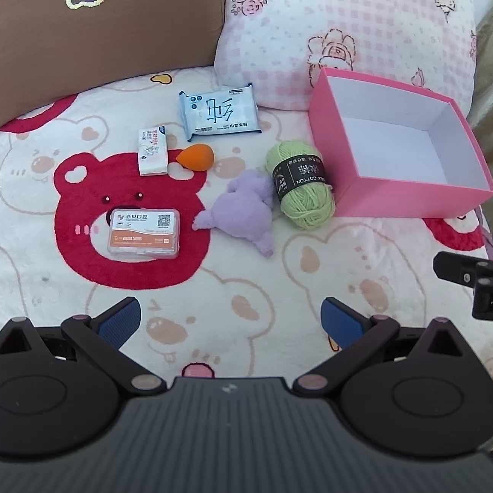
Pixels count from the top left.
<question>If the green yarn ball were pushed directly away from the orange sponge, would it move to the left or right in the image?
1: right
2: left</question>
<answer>1</answer>
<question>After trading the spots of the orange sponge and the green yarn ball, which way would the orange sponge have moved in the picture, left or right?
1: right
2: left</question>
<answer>1</answer>
